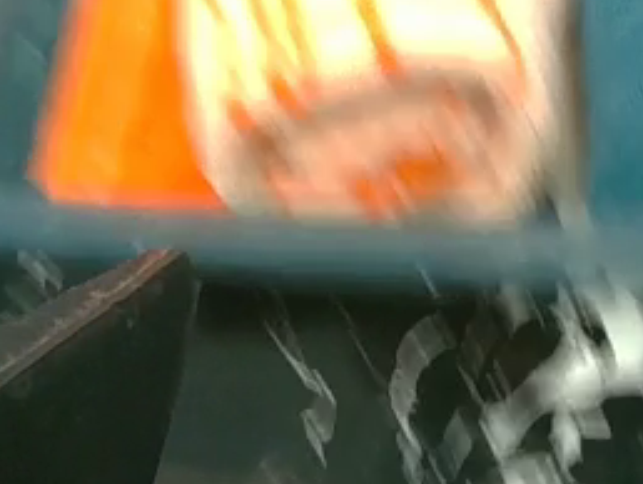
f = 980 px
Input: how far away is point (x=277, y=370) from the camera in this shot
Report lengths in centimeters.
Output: Close to 24.9 centimeters.
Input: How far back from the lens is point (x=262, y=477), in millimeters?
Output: It's about 237 millimeters away.
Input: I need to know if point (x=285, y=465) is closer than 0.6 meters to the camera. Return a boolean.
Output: true
